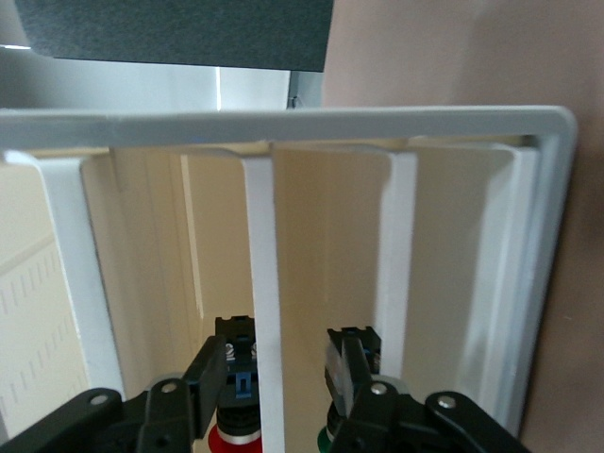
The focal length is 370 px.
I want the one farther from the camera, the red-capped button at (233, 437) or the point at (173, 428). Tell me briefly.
That's the red-capped button at (233, 437).
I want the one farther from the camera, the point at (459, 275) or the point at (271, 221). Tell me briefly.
That's the point at (459, 275).
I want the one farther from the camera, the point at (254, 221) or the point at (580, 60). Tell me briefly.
That's the point at (580, 60).
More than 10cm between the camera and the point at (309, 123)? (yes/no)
yes
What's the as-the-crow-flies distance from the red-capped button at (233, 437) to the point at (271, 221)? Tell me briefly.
It comes to 14.7cm.
